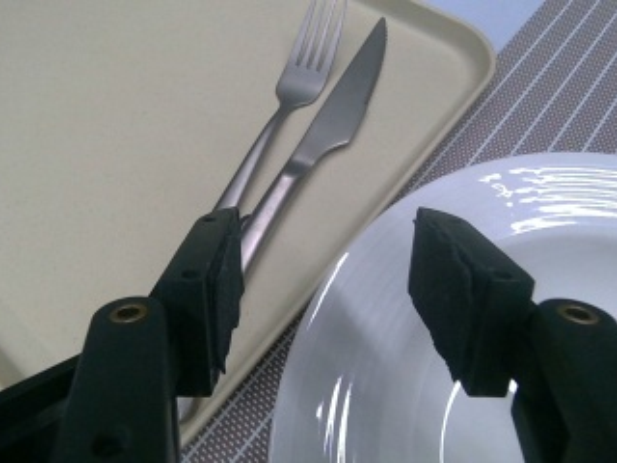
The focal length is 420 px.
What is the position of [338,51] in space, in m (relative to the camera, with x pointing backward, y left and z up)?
(-0.230, -0.016, 0.099)

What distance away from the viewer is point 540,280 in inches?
6.01

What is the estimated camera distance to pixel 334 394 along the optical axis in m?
0.118

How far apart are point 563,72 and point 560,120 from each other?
36 millimetres

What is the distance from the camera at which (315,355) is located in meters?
0.121

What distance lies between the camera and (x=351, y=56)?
0.748ft

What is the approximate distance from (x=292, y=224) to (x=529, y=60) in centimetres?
16.5

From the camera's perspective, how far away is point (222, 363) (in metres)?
0.078

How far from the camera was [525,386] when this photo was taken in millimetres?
70

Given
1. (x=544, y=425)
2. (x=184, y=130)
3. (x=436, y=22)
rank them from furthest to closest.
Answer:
(x=436, y=22), (x=184, y=130), (x=544, y=425)

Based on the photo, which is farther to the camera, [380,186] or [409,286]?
[380,186]

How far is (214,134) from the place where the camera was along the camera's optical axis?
0.203 meters

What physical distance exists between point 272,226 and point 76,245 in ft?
0.274

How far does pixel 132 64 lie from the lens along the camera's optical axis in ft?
0.739

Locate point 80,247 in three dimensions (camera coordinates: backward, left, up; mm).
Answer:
(-173, 96, -7)

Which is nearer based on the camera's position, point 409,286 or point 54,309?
point 409,286

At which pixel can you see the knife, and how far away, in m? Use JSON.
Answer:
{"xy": [321, 126], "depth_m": 0.200}

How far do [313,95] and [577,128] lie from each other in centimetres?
13.0
